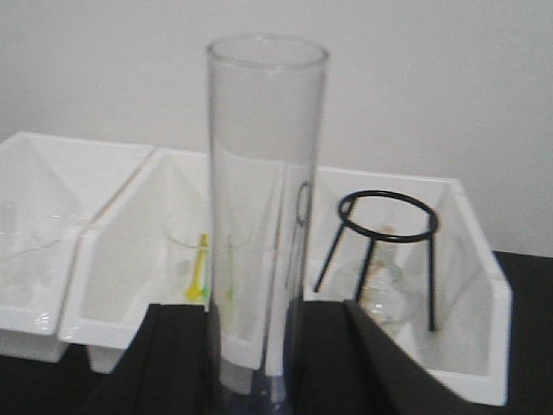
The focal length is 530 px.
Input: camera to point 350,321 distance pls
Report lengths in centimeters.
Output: 10.4
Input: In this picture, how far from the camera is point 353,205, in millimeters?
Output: 478
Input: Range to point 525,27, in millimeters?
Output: 531
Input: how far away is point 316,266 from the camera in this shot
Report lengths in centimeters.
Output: 51.7
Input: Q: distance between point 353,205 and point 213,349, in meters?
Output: 0.386
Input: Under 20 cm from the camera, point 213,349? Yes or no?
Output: yes
